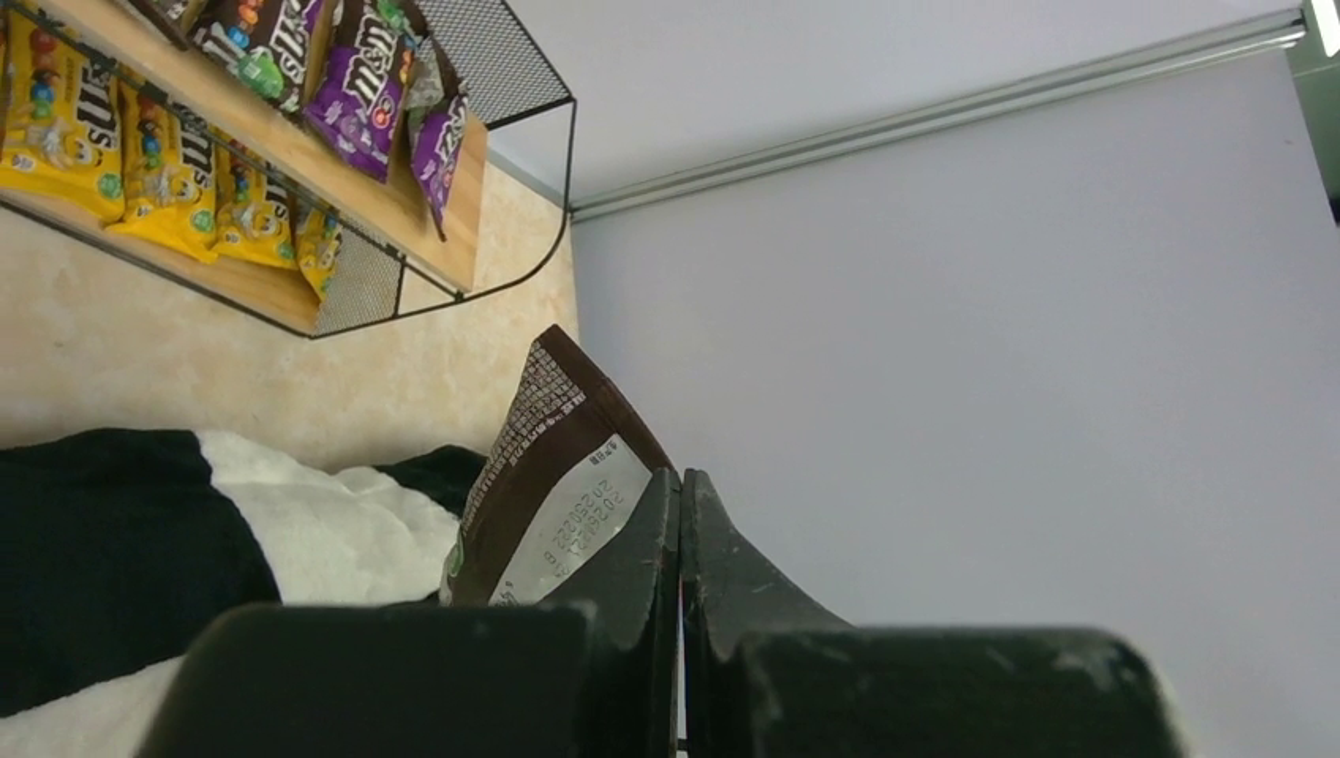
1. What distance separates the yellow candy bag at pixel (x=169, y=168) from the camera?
17.1in or so.
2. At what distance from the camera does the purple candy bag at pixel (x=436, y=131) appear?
Around 17.3in.
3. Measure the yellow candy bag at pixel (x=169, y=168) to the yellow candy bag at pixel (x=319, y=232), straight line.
About 4.2in.
